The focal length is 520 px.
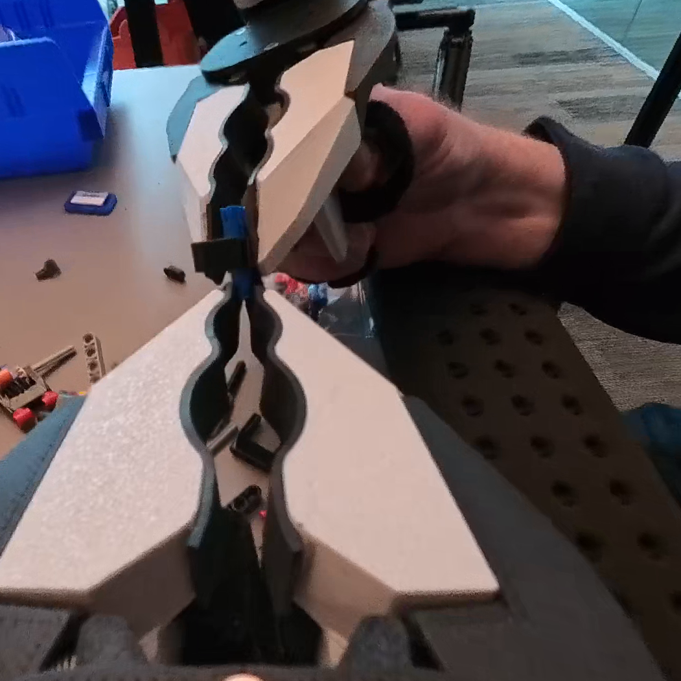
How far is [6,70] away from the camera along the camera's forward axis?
1.074ft

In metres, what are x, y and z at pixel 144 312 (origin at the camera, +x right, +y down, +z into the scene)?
(-0.123, -0.016, 0.304)

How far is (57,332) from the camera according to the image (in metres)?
0.287

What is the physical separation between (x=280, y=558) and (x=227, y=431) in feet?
0.610

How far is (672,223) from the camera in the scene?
31.1cm

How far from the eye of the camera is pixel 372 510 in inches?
2.95

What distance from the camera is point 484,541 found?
0.240ft

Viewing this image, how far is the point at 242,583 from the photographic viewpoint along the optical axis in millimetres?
202

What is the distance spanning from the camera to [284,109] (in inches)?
6.76

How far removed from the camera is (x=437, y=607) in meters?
0.065

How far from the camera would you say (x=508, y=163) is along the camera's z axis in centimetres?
28.2

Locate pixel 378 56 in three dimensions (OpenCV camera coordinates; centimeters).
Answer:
(1.0, -9.0, 17.3)

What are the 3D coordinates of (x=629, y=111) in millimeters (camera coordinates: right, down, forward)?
(1005, -824, 2132)
